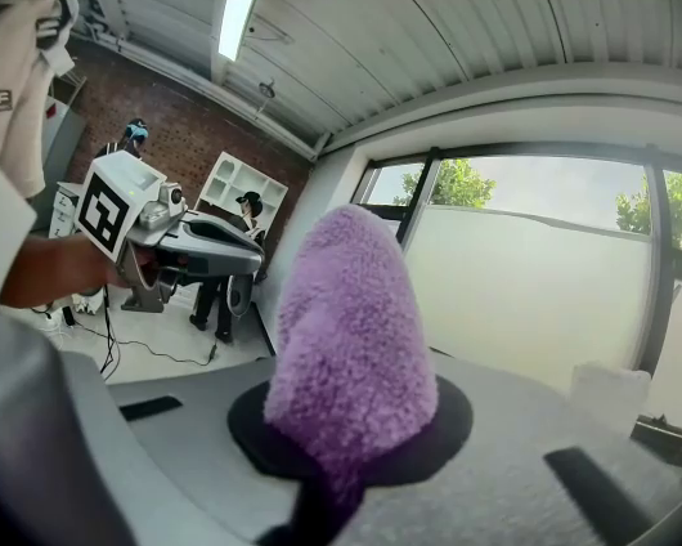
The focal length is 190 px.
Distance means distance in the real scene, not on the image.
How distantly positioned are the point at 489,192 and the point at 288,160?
9.392 feet

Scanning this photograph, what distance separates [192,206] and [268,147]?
1.434m

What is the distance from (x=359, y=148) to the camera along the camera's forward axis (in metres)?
2.057

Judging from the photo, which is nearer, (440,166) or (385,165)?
(440,166)

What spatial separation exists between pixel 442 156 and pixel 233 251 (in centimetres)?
190.6

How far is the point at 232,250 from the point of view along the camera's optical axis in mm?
189

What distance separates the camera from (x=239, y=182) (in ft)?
7.642

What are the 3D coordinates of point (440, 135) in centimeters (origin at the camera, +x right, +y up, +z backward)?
(83.6, 113.6, -125.8)

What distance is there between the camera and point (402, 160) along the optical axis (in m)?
1.839

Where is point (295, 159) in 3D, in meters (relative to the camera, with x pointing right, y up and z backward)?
(-0.782, 1.853, -2.826)

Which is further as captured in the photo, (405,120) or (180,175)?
(180,175)

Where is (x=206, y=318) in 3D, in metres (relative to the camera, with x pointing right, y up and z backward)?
(-1.501, -0.544, -1.966)

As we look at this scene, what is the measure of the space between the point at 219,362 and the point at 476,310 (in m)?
2.172

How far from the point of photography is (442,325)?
1.185 meters

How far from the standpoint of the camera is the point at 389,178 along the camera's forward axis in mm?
2063

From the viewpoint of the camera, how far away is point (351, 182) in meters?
2.205

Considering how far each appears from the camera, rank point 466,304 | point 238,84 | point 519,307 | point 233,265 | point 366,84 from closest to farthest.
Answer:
point 233,265 → point 519,307 → point 466,304 → point 366,84 → point 238,84

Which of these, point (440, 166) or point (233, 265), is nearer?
point (233, 265)

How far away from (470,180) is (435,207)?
0.358 m

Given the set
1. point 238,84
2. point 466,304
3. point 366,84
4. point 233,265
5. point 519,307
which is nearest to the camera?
point 233,265

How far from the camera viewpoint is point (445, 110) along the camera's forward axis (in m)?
1.054

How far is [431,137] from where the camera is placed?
133.0 centimetres

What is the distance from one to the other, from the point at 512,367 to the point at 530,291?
42.5cm
